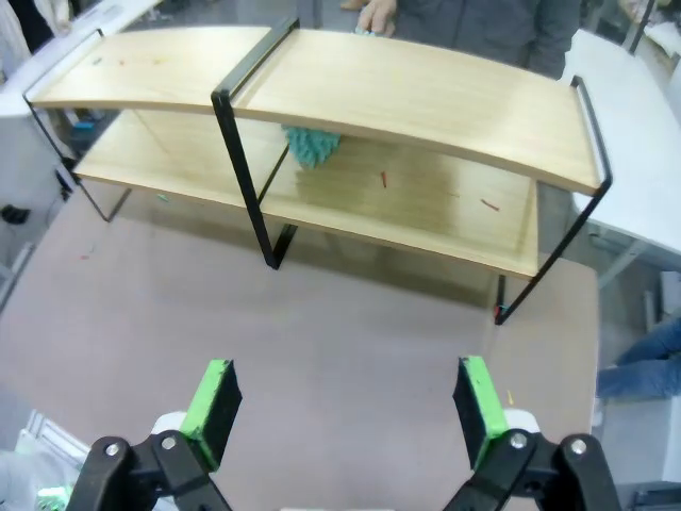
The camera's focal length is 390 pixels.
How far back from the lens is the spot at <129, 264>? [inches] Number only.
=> 26.7
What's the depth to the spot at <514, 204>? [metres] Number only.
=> 0.530
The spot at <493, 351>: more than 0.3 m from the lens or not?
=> Yes
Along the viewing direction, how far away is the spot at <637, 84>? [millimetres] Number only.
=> 1029
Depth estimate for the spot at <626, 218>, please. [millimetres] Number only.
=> 718
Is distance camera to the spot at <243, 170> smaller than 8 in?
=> No
